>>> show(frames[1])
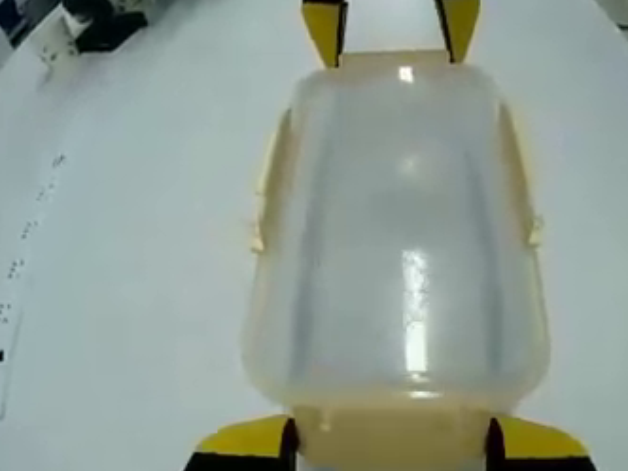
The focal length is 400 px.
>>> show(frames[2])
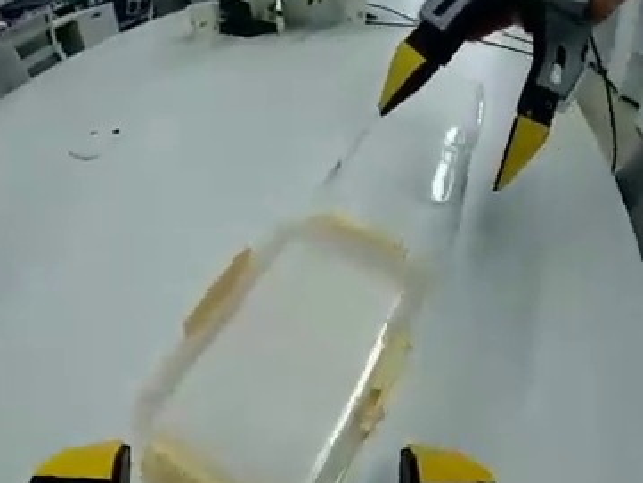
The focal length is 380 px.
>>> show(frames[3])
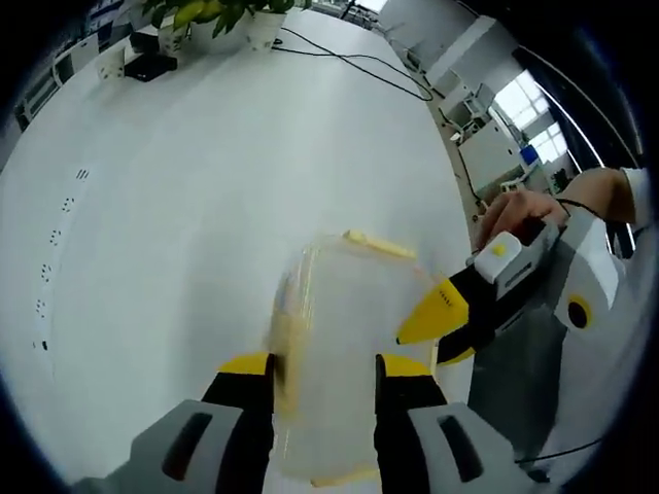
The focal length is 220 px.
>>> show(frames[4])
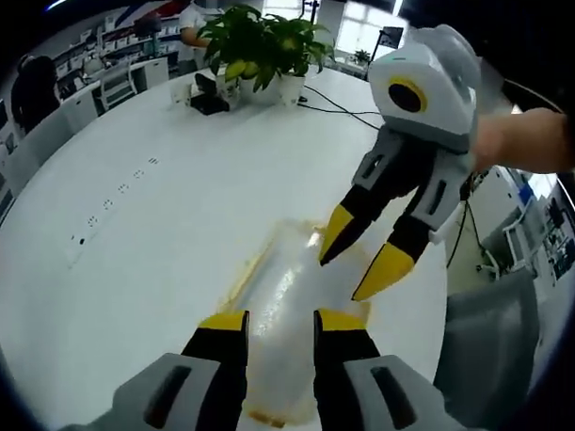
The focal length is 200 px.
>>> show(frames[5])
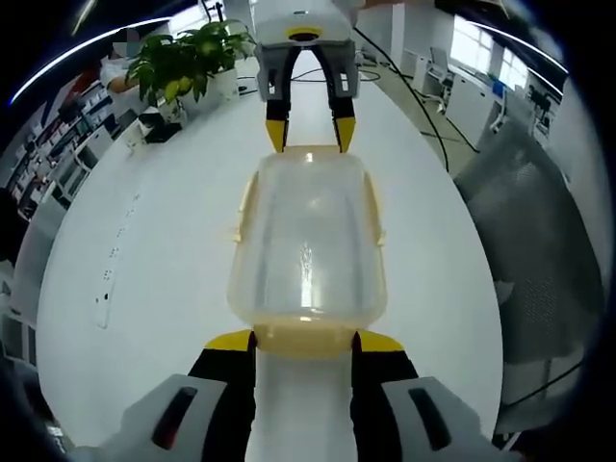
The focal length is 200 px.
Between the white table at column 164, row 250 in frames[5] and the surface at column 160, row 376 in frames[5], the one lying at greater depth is the white table at column 164, row 250 in frames[5].
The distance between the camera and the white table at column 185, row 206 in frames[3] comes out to 17.5 cm.
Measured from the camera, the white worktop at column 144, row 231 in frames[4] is 23.1 cm away.
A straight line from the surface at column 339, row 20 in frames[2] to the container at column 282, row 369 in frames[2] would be 78.0 cm long.
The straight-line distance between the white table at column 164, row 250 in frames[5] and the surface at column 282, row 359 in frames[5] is 21.5 cm.
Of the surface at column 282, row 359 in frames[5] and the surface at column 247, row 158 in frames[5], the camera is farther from the surface at column 247, row 158 in frames[5].
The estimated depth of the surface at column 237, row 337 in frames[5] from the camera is 9.5 cm.
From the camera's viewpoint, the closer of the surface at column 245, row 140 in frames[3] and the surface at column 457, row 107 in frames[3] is the surface at column 245, row 140 in frames[3].
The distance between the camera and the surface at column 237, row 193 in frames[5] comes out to 28.0 cm.
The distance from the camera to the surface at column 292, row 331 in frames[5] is 10.9 cm.
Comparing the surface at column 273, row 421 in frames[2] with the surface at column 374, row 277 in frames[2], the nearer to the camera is the surface at column 273, row 421 in frames[2].
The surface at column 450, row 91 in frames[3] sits 285.1 cm from the camera.
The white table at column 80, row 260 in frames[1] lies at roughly 28.3 cm from the camera.
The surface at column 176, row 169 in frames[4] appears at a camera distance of 31.3 cm.
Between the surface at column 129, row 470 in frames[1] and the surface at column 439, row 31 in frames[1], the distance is 42.6 cm.
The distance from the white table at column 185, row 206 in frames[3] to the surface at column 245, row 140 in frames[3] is 10.8 cm.
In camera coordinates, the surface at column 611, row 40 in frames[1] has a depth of 28.7 cm.
